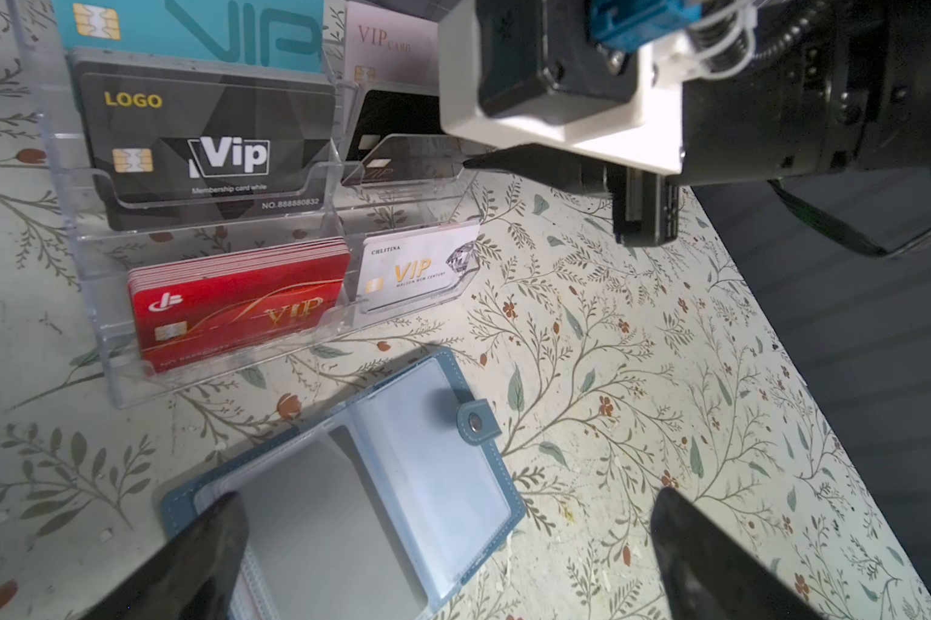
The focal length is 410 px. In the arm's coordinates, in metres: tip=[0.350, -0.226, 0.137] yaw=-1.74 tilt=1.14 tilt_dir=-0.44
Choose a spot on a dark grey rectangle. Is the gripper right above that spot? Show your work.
Dark grey rectangle: pixel (329, 538)
Going straight down, the gripper lands at: (312, 547)
Error right in the picture ≈ 0.007 m
Error up in the picture ≈ 0.003 m
Picture right, in the arm's axes = (cos(yaw), sin(yaw)) = (cos(-1.74), sin(-1.74)) = (-0.168, -0.986)
Picture up, in the arm's axes = (-sin(yaw), cos(yaw)) = (0.986, -0.168)
Move = error right × picture right + error up × picture up = 0.007 × (-0.168, -0.986) + 0.003 × (0.986, -0.168) = (0.002, -0.007) m
Target = tip + move = (0.350, -0.226) + (0.002, -0.007) = (0.352, -0.233) m
Length of the move = √(0.002² + (-0.007)²) = 0.007 m
Lined up (within 0.02 m)? 0.007 < 0.02, so yes
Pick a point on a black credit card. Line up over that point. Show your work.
Black credit card: pixel (387, 168)
Going straight down, the gripper lands at: (312, 547)
Error right in the picture ≈ -0.002 m
Error up in the picture ≈ 0.163 m
Picture right, in the arm's axes = (cos(yaw), sin(yaw)) = (cos(-1.74), sin(-1.74)) = (-0.168, -0.986)
Picture up, in the arm's axes = (-sin(yaw), cos(yaw)) = (0.986, -0.168)
Move = error right × picture right + error up × picture up = -0.002 × (-0.168, -0.986) + 0.163 × (0.986, -0.168) = (0.161, -0.025) m
Target = tip + move = (0.350, -0.226) + (0.161, -0.025) = (0.511, -0.251) m
Length of the move = √(0.161² + (-0.025)²) = 0.163 m
Lined up to begin with (within 0.02 m)? 0.163 ≥ 0.02, so no
